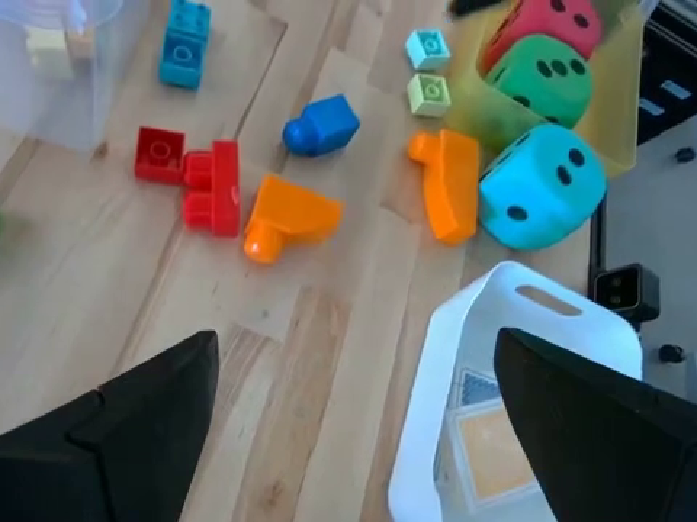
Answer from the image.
Who is nearer to the camera, the surface at (514, 89) or the surface at (173, 193)?
The surface at (173, 193)
Is the surface at (673, 45) or the surface at (230, 39) the nearer one?
The surface at (230, 39)
How far is the surface at (282, 267) from me, looking through this camera? I need it in cm. No need to be exact.
35 centimeters
In this picture, how far from the camera is the surface at (426, 342)? I need it in cm. No need to be exact.
38 centimeters
